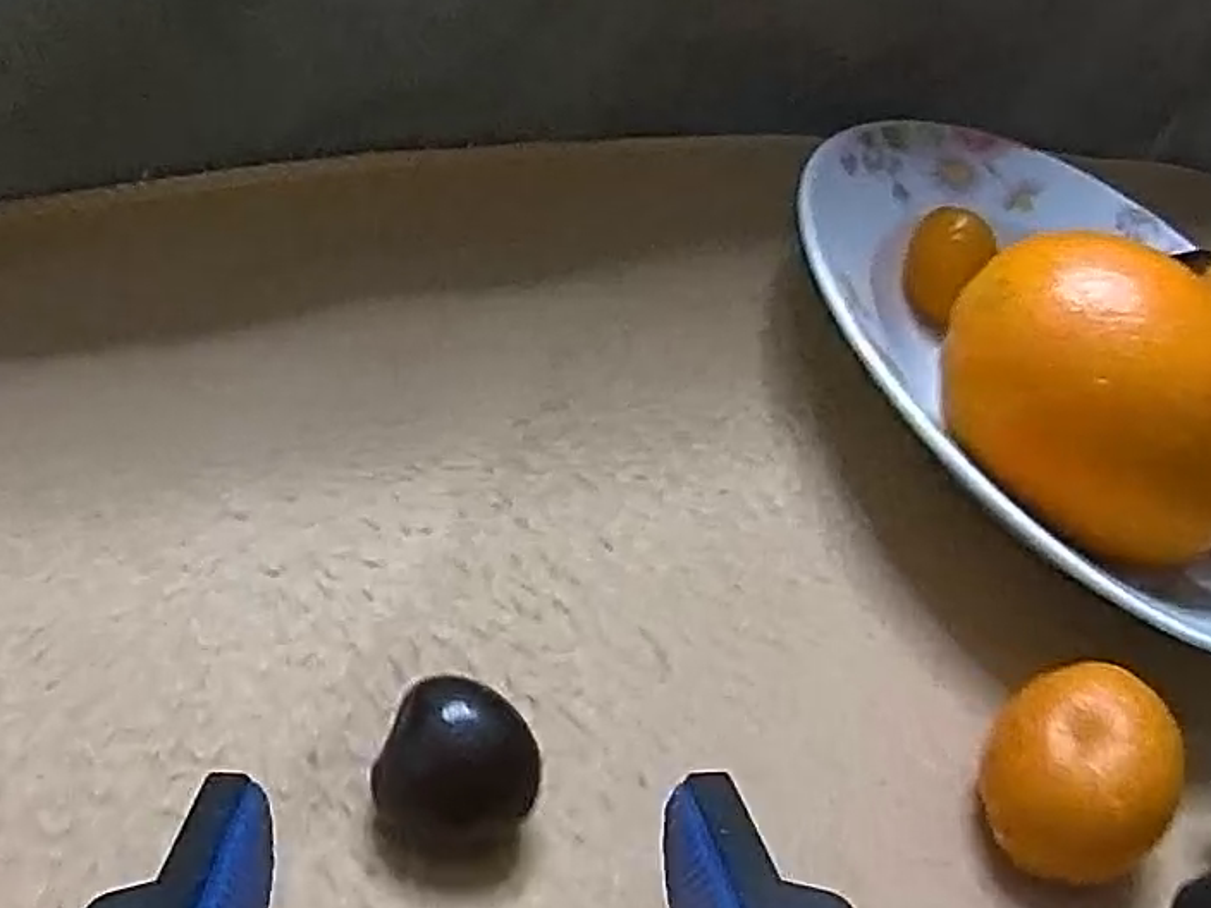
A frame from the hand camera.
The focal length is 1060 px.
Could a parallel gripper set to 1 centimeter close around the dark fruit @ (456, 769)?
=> No
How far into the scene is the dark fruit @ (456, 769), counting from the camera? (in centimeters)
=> That's 13.7 centimeters.
